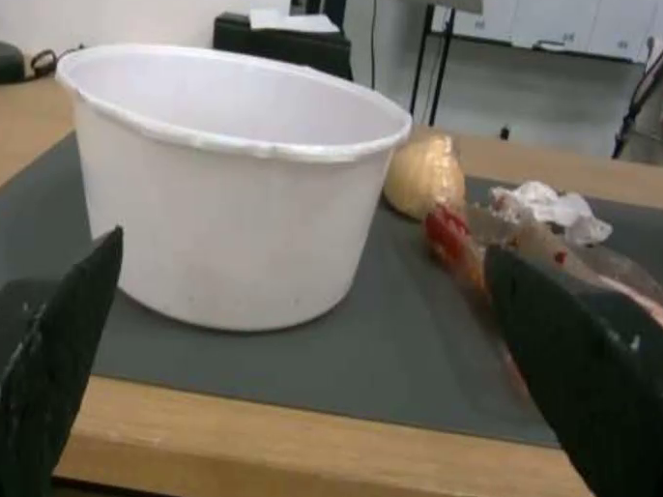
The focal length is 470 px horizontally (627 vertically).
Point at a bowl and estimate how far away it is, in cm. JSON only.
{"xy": [228, 197], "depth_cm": 22.4}
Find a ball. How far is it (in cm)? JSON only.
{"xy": [423, 177], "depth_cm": 42.0}
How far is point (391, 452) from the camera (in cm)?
21.9
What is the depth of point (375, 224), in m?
0.41
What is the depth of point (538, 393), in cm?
10.4
